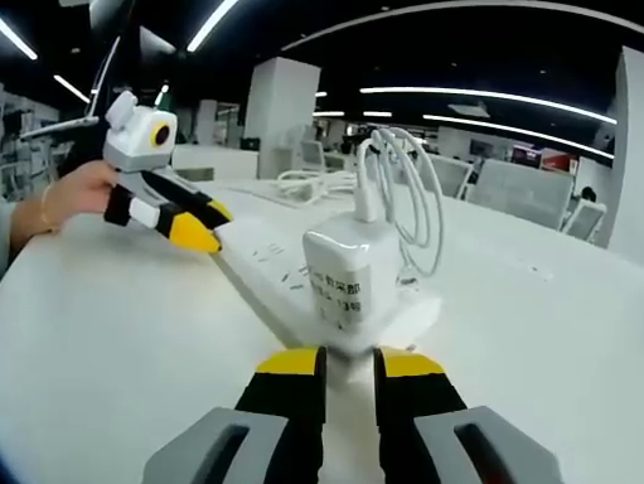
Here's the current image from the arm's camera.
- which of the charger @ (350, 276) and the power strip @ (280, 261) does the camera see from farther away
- The power strip is farther.
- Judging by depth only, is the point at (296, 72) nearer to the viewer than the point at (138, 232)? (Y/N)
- N.
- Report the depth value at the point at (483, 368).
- About 0.129 m.
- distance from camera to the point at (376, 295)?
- Maybe 0.120 m.
